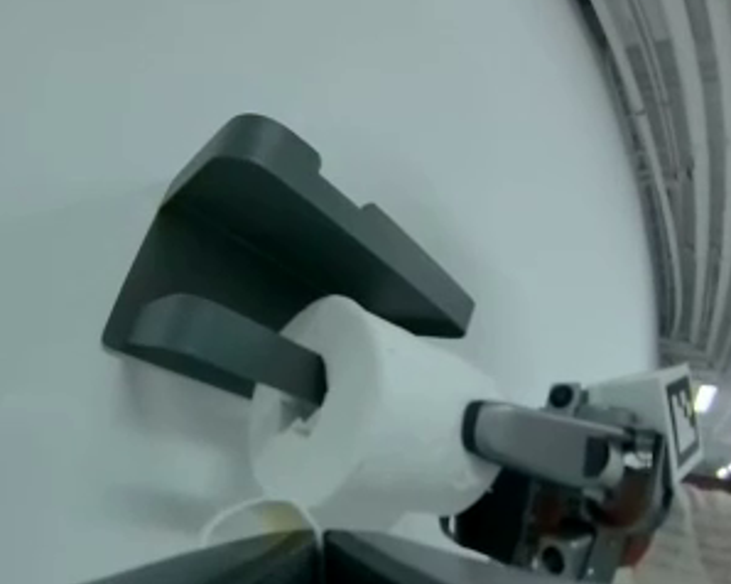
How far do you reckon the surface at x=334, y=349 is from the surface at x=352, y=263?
4.8 cm
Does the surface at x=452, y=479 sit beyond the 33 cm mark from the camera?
no
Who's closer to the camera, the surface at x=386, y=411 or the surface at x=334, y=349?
the surface at x=386, y=411
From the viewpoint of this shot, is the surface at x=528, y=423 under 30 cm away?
yes
